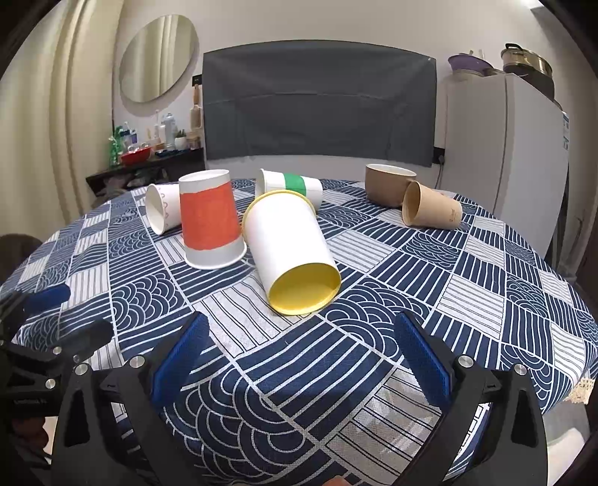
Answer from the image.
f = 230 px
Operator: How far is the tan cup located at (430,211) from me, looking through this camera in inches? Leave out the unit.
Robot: 11.4
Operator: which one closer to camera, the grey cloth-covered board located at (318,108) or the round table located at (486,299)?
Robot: round table
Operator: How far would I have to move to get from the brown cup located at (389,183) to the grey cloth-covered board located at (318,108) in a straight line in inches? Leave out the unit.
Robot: 30.3
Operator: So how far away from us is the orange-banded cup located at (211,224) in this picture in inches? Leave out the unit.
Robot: 8.2
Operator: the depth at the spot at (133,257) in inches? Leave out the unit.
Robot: 9.4
